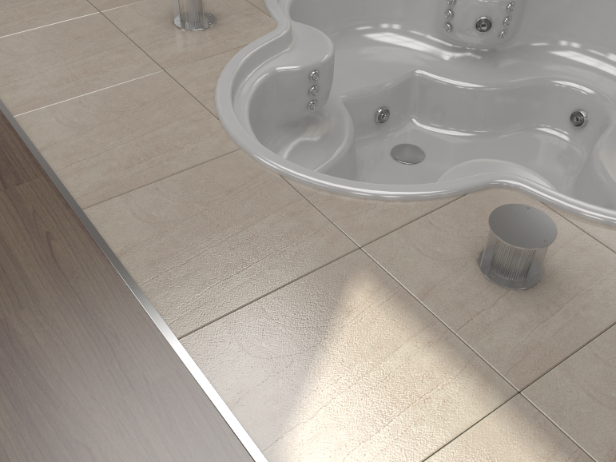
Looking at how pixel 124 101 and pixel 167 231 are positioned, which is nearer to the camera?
pixel 167 231

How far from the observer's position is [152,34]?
2.46 metres

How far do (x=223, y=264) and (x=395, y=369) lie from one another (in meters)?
0.47

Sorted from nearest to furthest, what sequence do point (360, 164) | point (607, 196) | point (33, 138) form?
point (33, 138), point (607, 196), point (360, 164)

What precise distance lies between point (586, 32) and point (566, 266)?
1.84 metres

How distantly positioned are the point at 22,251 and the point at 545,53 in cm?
246

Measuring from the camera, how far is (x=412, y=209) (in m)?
1.81

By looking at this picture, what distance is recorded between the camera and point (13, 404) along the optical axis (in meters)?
1.35

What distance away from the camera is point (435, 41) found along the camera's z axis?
319 centimetres

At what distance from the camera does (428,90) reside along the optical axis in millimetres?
3129

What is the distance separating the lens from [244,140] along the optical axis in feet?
6.48

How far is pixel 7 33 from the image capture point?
2438 millimetres

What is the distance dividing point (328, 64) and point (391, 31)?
870mm

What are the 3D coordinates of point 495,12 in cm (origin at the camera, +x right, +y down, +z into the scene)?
(77, -90, 292)

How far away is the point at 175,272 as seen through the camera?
1617 mm

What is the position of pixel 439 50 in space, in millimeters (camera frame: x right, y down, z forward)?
(593, -810, 3179)

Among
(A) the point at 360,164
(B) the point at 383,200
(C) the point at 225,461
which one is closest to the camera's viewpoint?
(C) the point at 225,461

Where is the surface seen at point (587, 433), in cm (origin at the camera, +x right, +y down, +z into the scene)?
(53, 38, 134)

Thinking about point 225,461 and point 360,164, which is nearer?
point 225,461

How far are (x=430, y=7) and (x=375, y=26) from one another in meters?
0.26

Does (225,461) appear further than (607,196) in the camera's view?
No

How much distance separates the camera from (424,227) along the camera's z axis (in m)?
1.76

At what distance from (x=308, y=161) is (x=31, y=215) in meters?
1.11
